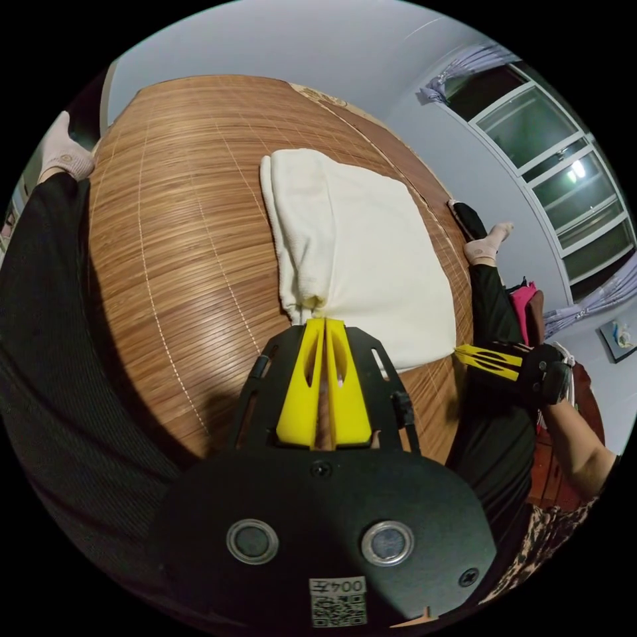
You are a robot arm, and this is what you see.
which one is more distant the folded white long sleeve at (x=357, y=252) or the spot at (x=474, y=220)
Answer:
the spot at (x=474, y=220)
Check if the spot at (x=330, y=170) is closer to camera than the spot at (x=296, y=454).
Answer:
no
